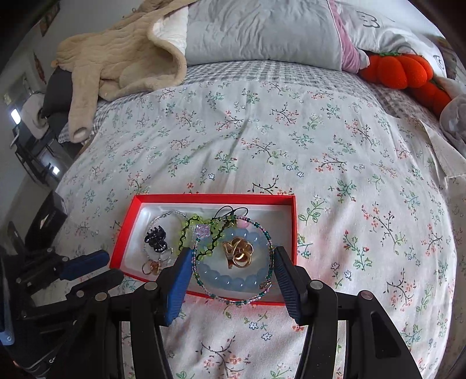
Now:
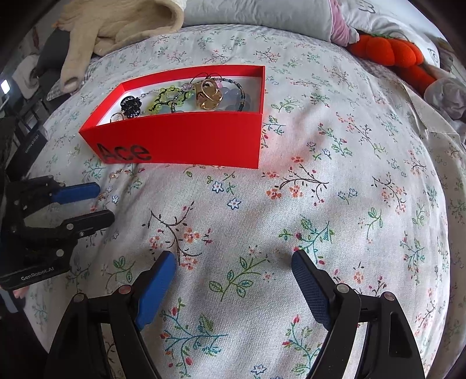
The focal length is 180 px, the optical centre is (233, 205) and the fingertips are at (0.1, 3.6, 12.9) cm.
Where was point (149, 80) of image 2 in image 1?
[168, 197]
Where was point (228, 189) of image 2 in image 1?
[262, 327]
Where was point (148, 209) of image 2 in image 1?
[199, 341]
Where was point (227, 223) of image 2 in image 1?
[261, 350]
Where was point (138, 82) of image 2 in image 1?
[156, 197]
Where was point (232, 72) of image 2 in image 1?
[259, 201]
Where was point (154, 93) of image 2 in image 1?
[176, 214]
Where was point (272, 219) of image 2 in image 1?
[295, 345]
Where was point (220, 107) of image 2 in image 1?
[252, 262]
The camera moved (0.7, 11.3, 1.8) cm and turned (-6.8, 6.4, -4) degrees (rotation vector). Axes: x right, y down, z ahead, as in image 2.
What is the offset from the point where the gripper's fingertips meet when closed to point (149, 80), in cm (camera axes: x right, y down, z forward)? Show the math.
Same point in image 1: (168, 197)
Lens distortion: too large to triangulate
Estimated depth ≈ 15.6 cm
Right of the camera ≈ -9.9 cm
Down from the camera ≈ -14.6 cm
From the fingertips = (right, down, depth) - fingertips = (-9.9, -14.6, 15.6) - (0.1, 3.6, 12.9) = (-10.0, -18.2, 2.7) cm
Between the fingers? no
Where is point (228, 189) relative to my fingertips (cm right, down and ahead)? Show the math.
Same point in image 1: (262, 327)
Lens distortion: too large to triangulate
Estimated depth ≈ 14.1 cm
Right of the camera = (x - centre x) * depth / focal length = (228 - 233) * 14.1 / 180 = -0.4 cm
Down from the camera = (y - centre y) * depth / focal length = (189 - 205) * 14.1 / 180 = -1.3 cm
From the fingertips = (right, down, depth) - fingertips = (-0.4, -1.3, 14.1) - (0.1, 3.6, 12.9) = (-0.5, -4.9, 1.2) cm
Between the fingers? no
